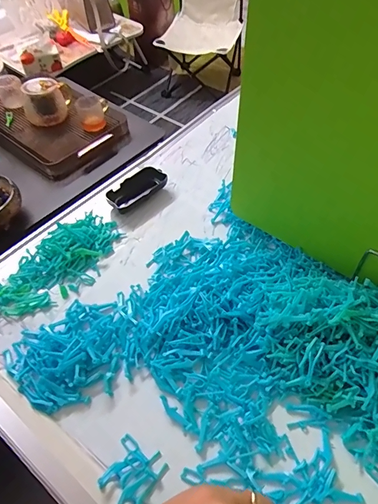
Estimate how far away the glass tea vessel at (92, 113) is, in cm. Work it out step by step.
Opposite edges: (85, 95), (98, 132)
Physical size ~ 9.4 cm
Apparent size = sqrt((98 - 85)**2 + (132 - 95)**2) = 39 px
Focal length ~ 380 px
Depth = focal length * physical size / apparent size = 380 * 9.4 / 39 = 91.6 cm
